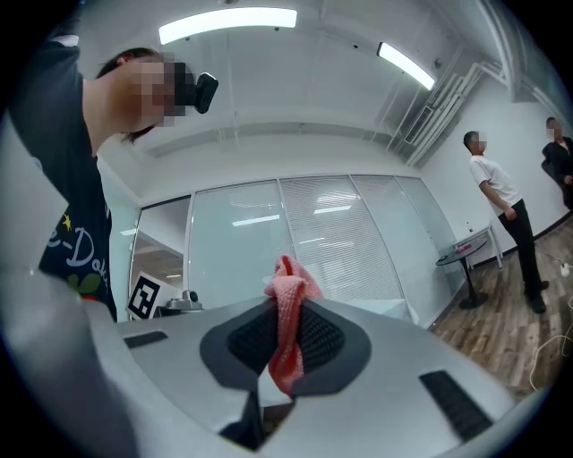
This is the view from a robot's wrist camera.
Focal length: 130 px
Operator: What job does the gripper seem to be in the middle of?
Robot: It seems to be picking up or holding a piece of fabric between its jaws.
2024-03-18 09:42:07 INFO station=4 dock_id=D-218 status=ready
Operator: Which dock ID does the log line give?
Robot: The dock ID in the log line is D-218.
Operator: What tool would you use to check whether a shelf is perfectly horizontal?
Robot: A spirit level
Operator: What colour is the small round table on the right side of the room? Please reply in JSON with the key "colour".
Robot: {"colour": "black"}
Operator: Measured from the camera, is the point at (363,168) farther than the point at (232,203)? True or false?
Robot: true
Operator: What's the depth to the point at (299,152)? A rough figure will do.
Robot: Somewhere near 2.1 metres.
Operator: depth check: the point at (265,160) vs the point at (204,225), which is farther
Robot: My answer is the point at (265,160).
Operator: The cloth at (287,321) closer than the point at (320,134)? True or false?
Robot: true
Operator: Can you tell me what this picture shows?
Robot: A wide-angle view from a gripper holding a pinkish-red cloth in a bright room with frosted glass panels, with one person close by on the left and two others standing on the right.
